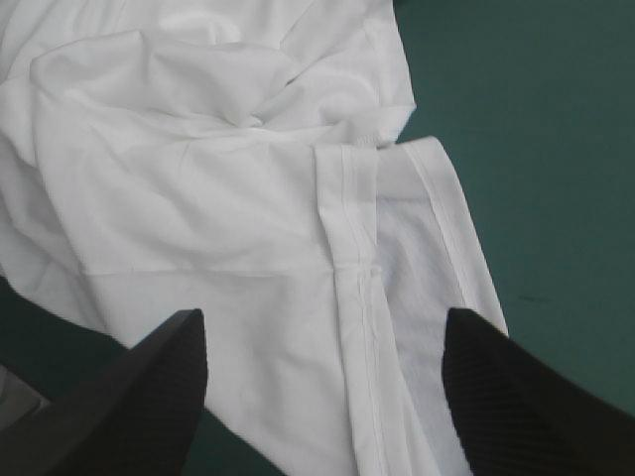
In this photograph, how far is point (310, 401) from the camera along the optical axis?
0.959 feet

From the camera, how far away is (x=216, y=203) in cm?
29.9

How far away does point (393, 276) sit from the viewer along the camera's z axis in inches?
12.25

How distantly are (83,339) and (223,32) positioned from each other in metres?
0.217

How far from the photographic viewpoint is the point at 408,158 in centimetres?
31.6

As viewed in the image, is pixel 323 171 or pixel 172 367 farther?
pixel 323 171

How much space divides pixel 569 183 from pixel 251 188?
204 millimetres

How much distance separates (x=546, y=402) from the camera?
7.8cm

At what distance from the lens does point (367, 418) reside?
292 millimetres

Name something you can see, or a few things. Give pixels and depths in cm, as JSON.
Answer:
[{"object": "T-shirt", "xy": [198, 198], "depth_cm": 29.8}]

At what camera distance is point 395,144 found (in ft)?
1.071

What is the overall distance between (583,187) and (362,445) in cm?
21.3

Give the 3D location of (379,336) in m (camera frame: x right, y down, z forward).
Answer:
(0.039, 0.075, 0.303)

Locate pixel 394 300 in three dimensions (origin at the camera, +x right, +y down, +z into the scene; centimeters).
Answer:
(4.9, 5.4, 30.9)

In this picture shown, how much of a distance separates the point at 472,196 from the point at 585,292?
92 millimetres

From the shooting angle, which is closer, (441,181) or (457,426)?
(457,426)

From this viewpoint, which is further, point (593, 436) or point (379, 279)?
point (379, 279)

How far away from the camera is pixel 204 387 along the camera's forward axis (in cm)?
12.1
